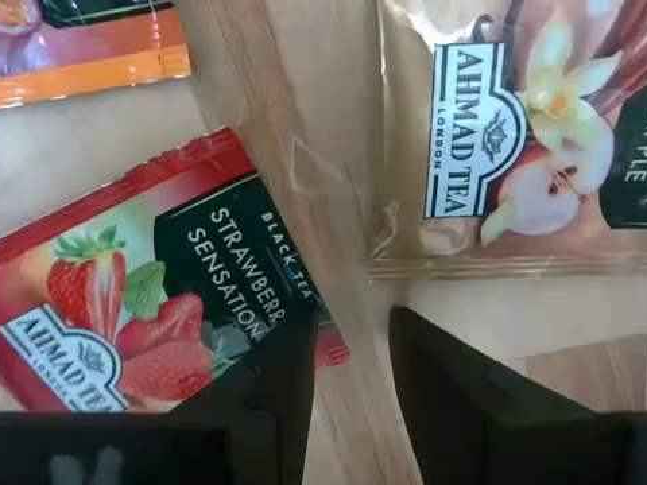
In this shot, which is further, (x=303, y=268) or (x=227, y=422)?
(x=303, y=268)

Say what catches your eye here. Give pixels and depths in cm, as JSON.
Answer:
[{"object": "red strawberry tea sachet", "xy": [135, 324], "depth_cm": 9.7}]

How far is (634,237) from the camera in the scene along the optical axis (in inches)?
3.81

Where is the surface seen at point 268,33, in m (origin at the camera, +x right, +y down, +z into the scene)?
(-0.010, -0.038, 0.080)

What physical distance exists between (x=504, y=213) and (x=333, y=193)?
0.119 ft

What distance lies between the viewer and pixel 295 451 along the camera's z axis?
0.243 feet

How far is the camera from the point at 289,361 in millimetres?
74

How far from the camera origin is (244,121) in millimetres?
86

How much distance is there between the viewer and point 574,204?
93 mm

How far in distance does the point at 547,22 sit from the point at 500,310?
62mm

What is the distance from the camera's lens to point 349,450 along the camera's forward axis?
0.418 ft

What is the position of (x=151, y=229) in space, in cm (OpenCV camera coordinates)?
(-3.6, -0.3, 9.1)

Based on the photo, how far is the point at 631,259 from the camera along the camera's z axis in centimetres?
9.9

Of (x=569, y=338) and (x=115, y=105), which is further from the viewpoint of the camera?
(x=569, y=338)

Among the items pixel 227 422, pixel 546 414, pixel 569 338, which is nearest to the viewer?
pixel 227 422

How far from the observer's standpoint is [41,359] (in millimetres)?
97

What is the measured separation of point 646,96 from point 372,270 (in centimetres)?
6.2

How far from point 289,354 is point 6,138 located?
0.236ft
